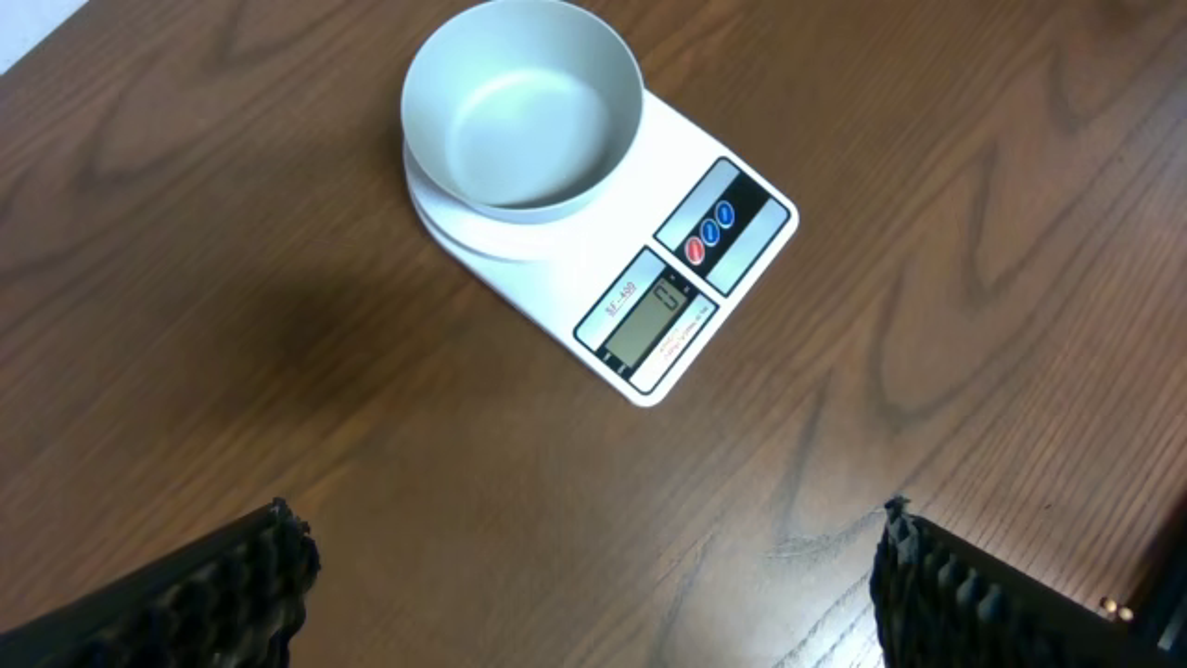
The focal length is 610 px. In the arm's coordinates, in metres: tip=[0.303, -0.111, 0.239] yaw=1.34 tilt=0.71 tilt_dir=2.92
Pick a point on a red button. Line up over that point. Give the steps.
Red button: pixel (694, 247)
Where the gripper would land: (599, 505)
Error right in the picture ~ 0.053 m
Error up in the picture ~ 0.145 m
Picture right, in the arm's axes = (cos(yaw), sin(yaw)) = (cos(1.34), sin(1.34)) = (0.229, 0.973)
Picture up, in the arm's axes = (-sin(yaw), cos(yaw)) = (-0.973, 0.229)
Move = error right * picture right + error up * picture up = 0.053 * (0.229, 0.973) + 0.145 * (-0.973, 0.229) = (-0.129, 0.085) m
Target = tip + move = (0.303, -0.111) + (-0.129, 0.085) = (0.174, -0.026) m
Length of the move = sqrt((-0.129)**2 + 0.085**2) = 0.154 m
Lined up already (within 0.02 m)? 0.154 >= 0.02, so no
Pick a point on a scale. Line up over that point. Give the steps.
Scale: pixel (627, 275)
Where the gripper would land: (599, 505)
Error right in the picture ~ 0.014 m
Error up in the picture ~ 0.127 m
Picture right, in the arm's axes = (cos(yaw), sin(yaw)) = (cos(1.34), sin(1.34)) = (0.229, 0.973)
Picture up, in the arm's axes = (-sin(yaw), cos(yaw)) = (-0.973, 0.229)
Move = error right * picture right + error up * picture up = 0.014 * (0.229, 0.973) + 0.127 * (-0.973, 0.229) = (-0.120, 0.043) m
Target = tip + move = (0.303, -0.111) + (-0.120, 0.043) = (0.183, -0.068) m
Length of the move = sqrt((-0.120)**2 + 0.043**2) = 0.127 m
Lined up already (within 0.02 m)? 0.127 >= 0.02, so no
